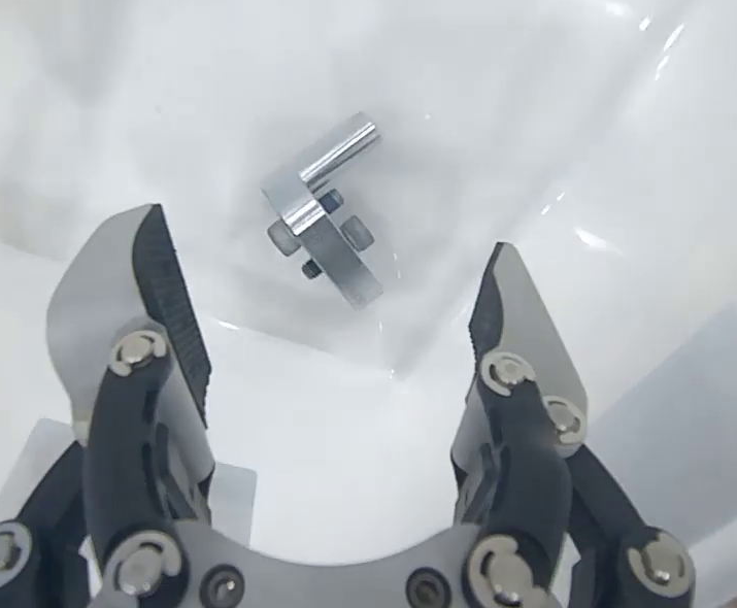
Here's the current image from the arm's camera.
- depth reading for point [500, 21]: 12 centimetres.
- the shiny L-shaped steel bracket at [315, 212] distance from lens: 13 centimetres.
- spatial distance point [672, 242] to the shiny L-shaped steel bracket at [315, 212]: 12 centimetres.
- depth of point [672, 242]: 17 centimetres.
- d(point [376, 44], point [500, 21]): 3 centimetres.
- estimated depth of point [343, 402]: 20 centimetres.
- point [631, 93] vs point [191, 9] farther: Point [631, 93].
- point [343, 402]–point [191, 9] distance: 15 centimetres.
